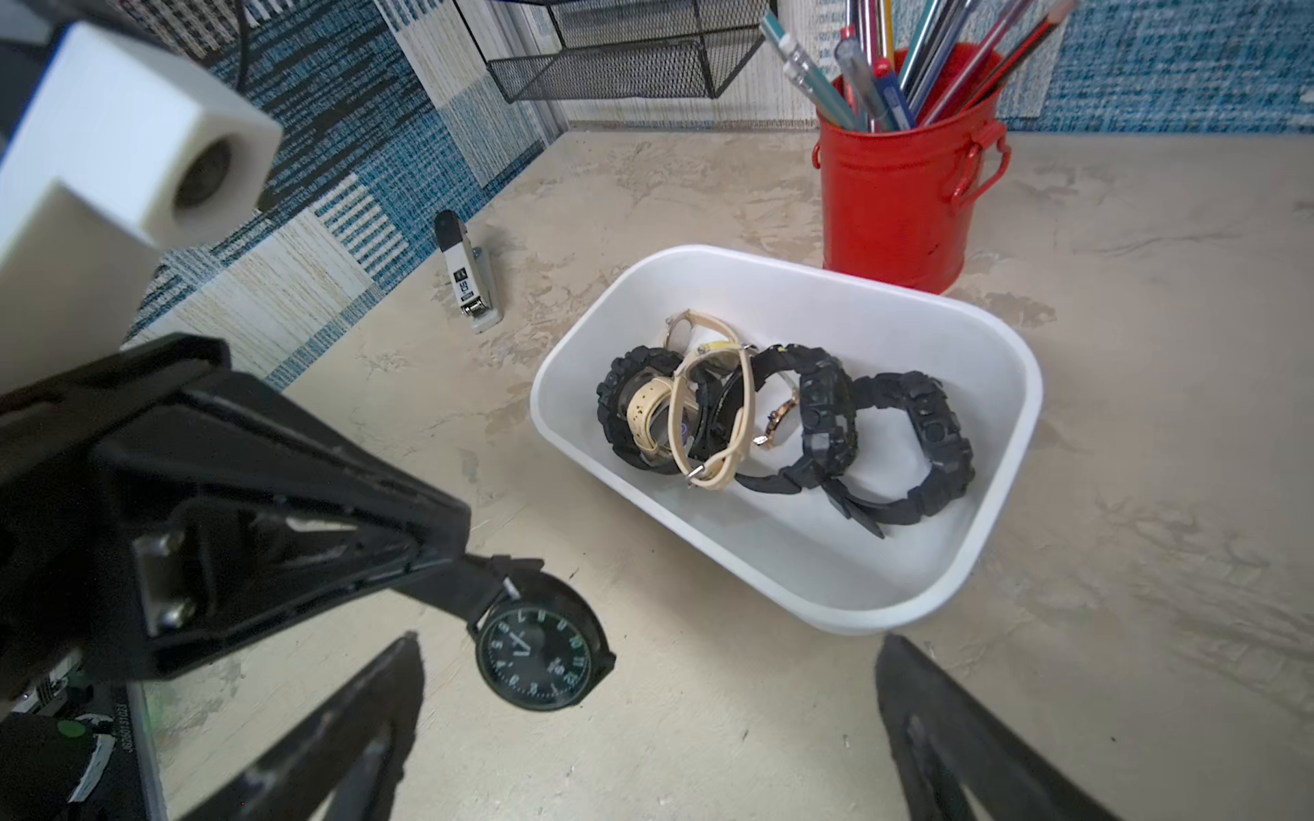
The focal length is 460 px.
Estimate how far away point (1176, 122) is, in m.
0.35
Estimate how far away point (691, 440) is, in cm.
27.3
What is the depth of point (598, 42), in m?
0.60
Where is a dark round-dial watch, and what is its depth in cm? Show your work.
Pixel: (545, 657)
Edges: (497, 604), (587, 694)
Size in the image = √((587 - 497)² + (694 - 604)²) = 127 px
Actual size ≈ 4.8 cm
Depth = focal length · actual size / size in the image = 460 · 4.8 / 127 = 17.4 cm
